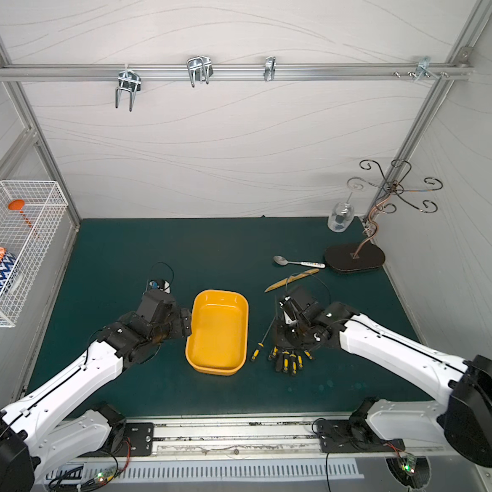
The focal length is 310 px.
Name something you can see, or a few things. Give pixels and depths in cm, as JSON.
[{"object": "spoon with white cartoon handle", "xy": [277, 259], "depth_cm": 109.5}]
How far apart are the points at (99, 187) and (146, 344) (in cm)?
75.5
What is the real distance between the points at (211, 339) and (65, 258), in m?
0.66
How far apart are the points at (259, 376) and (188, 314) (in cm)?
28.7
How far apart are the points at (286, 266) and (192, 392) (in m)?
0.52
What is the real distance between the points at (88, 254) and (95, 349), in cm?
64.6
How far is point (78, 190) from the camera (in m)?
1.16
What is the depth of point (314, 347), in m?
0.70
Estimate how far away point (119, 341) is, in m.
0.57
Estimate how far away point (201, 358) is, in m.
0.89
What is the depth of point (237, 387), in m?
0.84
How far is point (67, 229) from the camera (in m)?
1.22
